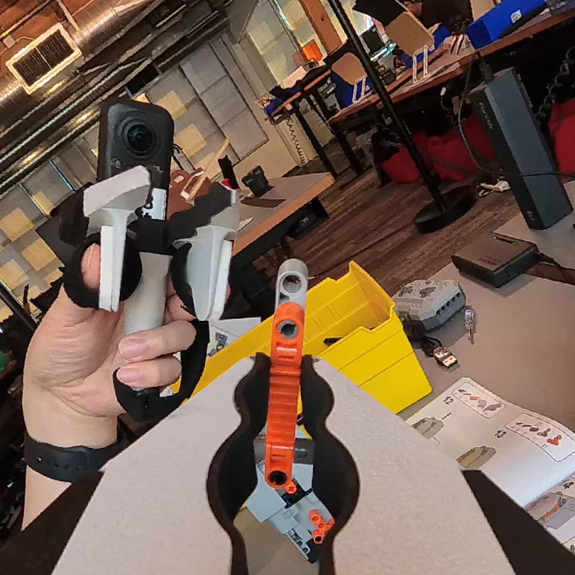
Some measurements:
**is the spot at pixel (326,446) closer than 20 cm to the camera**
yes

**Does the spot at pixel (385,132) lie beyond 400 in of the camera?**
no

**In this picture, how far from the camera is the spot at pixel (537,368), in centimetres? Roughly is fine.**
~48 cm

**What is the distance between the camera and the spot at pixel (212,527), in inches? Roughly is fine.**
~3 in

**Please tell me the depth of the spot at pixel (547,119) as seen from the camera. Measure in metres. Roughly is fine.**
~2.96 m

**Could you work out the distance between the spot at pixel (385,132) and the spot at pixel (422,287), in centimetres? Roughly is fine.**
~456 cm

